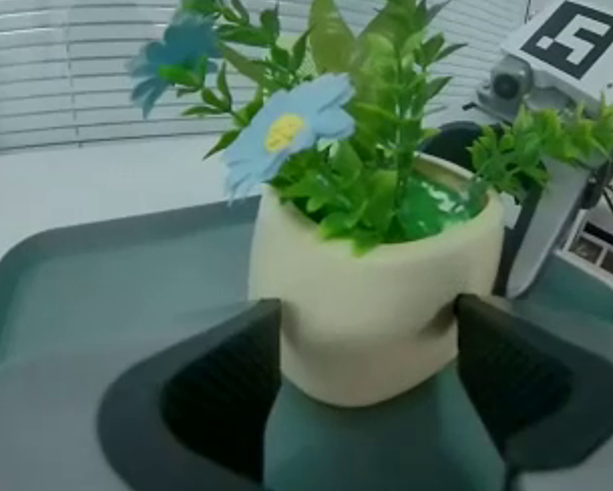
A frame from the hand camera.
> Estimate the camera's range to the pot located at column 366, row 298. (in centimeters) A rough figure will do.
I'd say 9 cm.
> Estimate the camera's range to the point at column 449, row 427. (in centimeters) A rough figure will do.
I'd say 12 cm.
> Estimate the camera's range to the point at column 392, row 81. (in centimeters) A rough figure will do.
I'd say 9 cm.
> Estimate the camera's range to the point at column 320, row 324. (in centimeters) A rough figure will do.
I'd say 10 cm.
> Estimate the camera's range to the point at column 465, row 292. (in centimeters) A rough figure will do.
I'd say 9 cm.
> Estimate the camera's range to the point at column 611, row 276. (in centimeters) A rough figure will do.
I'd say 90 cm.
